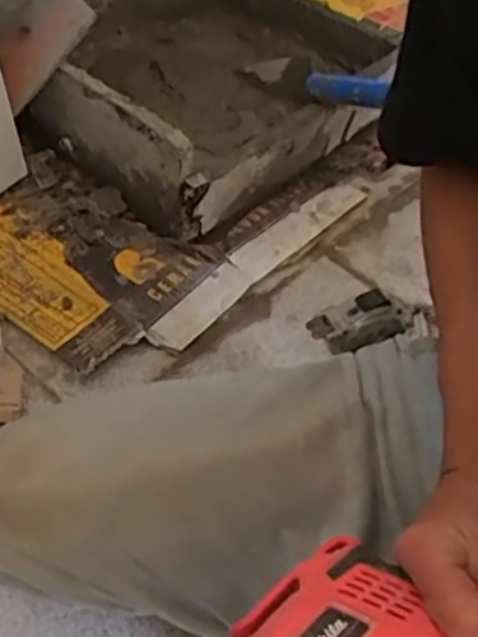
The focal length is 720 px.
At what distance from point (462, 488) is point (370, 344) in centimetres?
19.0

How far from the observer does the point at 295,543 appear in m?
0.465

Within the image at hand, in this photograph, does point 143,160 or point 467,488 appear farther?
point 143,160

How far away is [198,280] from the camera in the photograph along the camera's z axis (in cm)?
87.9

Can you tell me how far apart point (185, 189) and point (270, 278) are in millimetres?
156

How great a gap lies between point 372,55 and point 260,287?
1.413ft

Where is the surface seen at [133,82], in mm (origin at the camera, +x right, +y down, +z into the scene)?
(-148, -317, 982)

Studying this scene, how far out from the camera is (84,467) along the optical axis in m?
0.500

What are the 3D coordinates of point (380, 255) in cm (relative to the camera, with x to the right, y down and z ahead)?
(17.1, -7.6, 96.4)

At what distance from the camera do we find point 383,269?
3.112 feet

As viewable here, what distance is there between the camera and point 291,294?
2.994ft

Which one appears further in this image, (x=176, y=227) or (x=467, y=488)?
(x=176, y=227)

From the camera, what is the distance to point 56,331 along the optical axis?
79.9 cm

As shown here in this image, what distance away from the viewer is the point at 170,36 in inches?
46.66

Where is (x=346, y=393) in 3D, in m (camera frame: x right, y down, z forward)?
(0.065, 0.050, 0.479)

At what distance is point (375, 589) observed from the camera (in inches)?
13.04

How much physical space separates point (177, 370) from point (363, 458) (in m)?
0.383

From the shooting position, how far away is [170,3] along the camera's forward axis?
1176mm

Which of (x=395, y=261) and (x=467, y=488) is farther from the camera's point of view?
(x=395, y=261)

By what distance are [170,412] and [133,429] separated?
29mm

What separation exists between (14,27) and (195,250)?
35.0 cm
